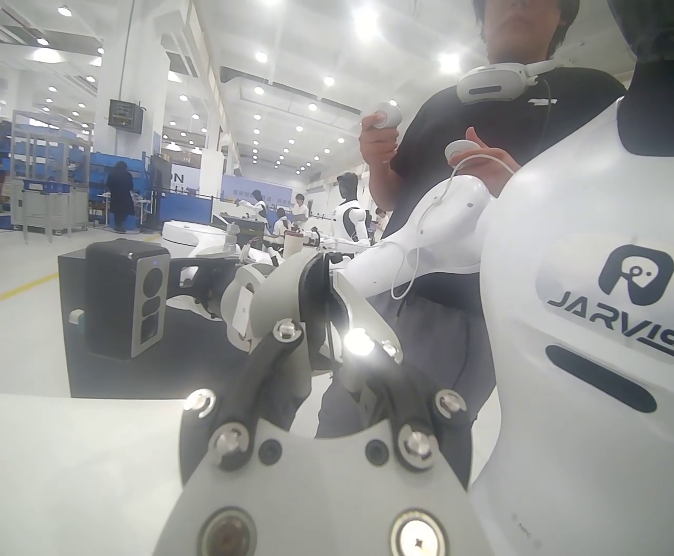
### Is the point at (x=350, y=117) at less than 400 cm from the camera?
Nope.

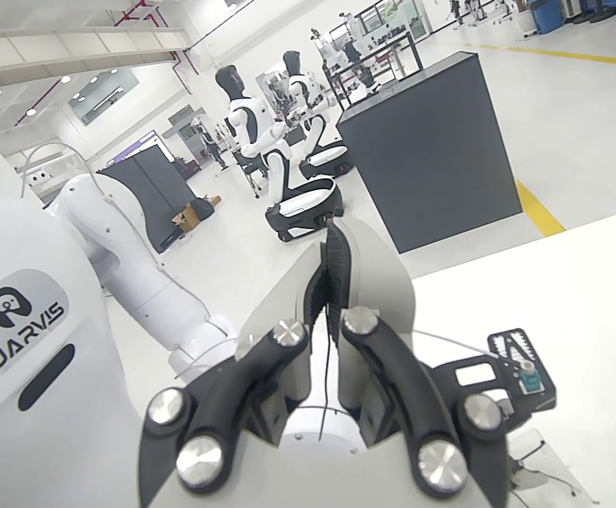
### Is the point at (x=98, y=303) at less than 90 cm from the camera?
Yep.

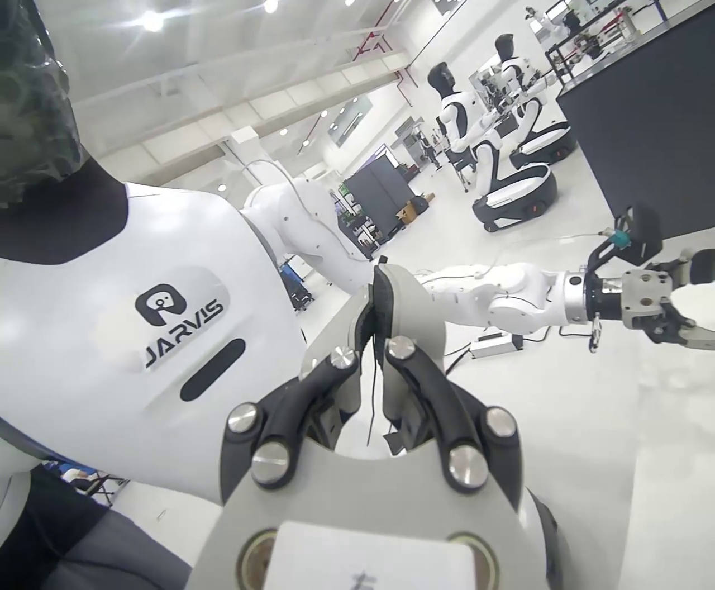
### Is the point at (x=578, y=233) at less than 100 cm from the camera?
Nope.

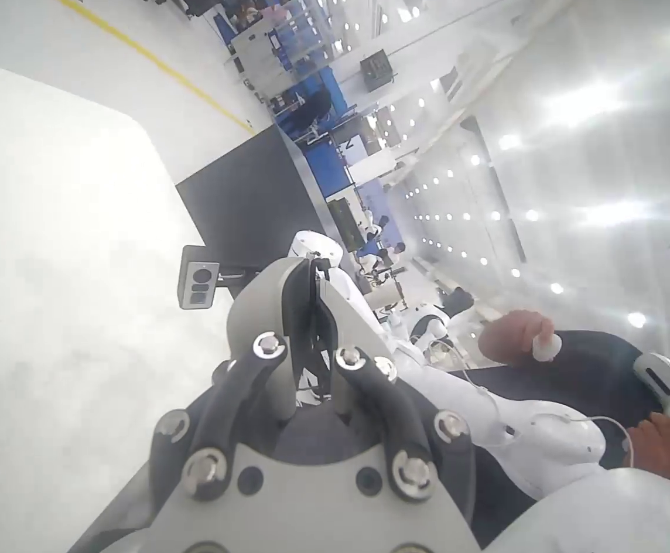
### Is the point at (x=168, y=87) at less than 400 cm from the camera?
Yep.

